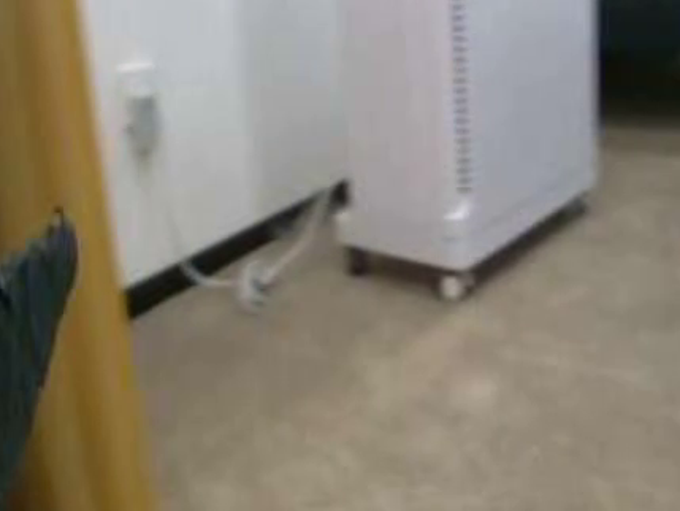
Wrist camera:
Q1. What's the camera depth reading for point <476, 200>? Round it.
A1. 4 ft

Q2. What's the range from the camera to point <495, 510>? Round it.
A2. 3 ft

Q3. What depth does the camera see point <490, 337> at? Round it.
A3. 4 ft

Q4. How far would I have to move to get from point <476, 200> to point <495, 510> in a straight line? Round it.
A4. 2 ft

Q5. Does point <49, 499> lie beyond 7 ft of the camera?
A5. no

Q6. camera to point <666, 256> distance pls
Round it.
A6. 5 ft

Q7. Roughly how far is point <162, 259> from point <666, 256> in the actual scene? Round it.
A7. 3 ft

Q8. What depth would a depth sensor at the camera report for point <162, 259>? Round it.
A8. 5 ft

